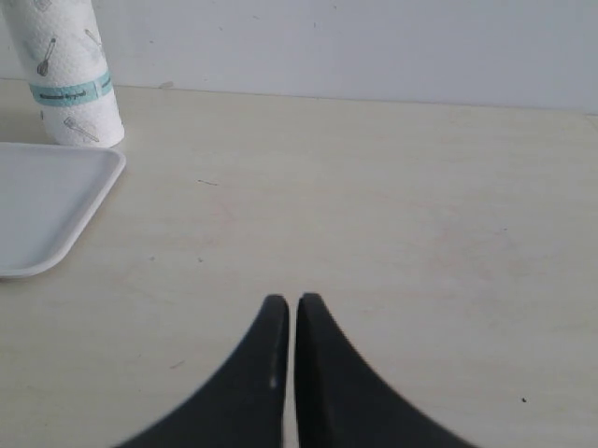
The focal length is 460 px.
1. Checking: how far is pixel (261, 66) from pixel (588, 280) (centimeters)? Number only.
48.5
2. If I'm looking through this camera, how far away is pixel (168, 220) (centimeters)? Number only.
43.2
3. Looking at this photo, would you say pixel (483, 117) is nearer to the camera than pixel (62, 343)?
nope
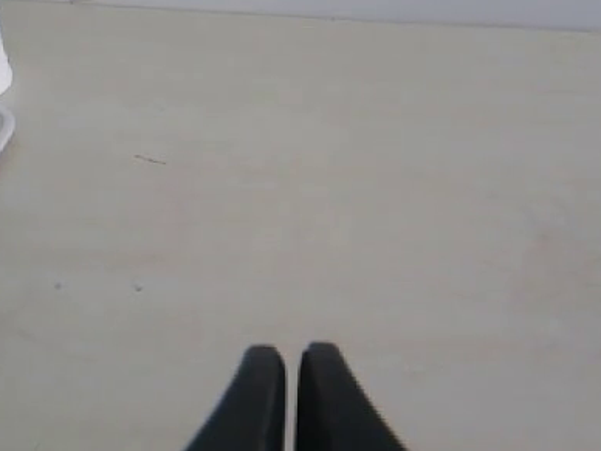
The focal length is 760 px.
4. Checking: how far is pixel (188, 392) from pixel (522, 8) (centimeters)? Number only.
48.3
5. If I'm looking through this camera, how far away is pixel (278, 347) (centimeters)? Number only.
35.7
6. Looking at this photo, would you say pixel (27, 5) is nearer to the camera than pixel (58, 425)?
nope
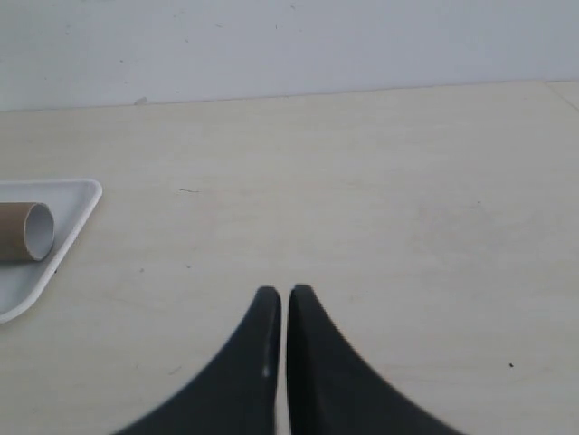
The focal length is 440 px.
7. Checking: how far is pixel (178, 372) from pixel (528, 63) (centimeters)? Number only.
63.4
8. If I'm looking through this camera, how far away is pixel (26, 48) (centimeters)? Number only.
64.9
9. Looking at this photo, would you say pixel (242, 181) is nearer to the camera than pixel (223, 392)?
nope
